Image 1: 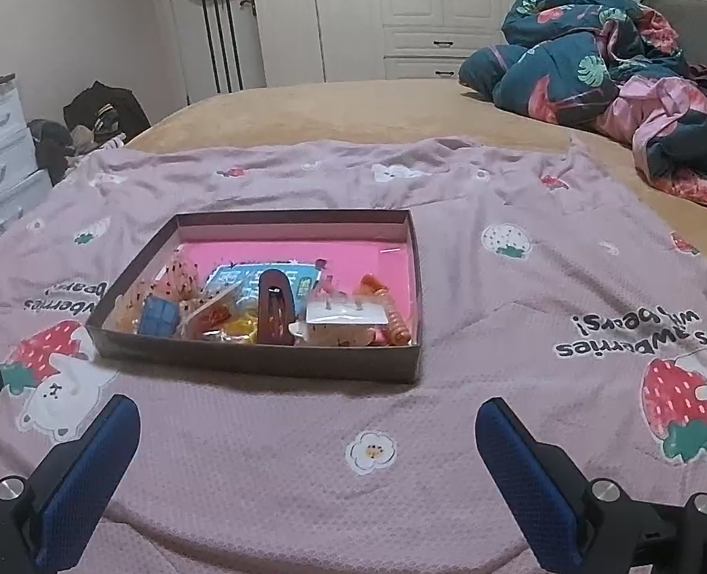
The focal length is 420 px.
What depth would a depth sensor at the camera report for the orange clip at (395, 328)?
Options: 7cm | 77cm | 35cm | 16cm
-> 35cm
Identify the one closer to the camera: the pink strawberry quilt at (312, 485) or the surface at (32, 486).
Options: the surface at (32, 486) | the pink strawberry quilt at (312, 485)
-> the surface at (32, 486)
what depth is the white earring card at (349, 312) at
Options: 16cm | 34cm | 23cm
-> 34cm
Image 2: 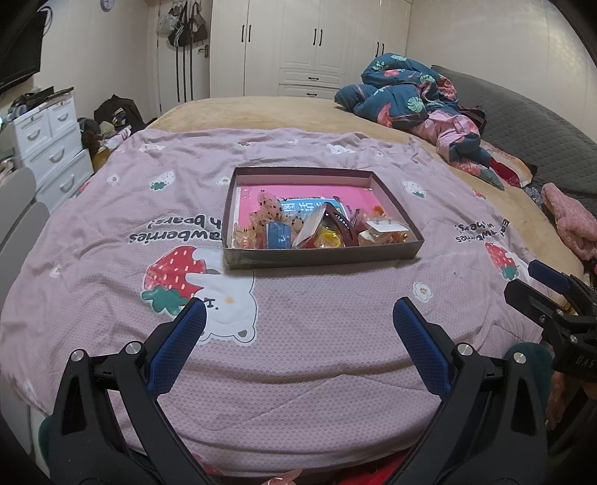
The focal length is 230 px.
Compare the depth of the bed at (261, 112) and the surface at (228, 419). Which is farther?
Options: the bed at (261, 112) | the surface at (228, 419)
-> the bed at (261, 112)
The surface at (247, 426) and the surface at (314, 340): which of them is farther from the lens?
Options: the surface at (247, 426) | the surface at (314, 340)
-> the surface at (314, 340)
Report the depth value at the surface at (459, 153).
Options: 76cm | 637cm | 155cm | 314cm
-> 76cm
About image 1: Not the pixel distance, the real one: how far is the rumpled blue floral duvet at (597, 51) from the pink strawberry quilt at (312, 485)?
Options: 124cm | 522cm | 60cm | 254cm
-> 124cm
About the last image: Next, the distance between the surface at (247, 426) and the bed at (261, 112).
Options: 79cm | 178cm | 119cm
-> 119cm
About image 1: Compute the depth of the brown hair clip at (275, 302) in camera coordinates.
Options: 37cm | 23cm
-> 37cm
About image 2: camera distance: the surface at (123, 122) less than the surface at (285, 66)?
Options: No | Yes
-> Yes
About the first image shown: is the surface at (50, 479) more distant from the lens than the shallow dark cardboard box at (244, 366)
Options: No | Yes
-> No
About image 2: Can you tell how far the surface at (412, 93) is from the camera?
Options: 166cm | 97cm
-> 97cm
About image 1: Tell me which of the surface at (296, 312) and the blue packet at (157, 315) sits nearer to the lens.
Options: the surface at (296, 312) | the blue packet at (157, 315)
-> the blue packet at (157, 315)
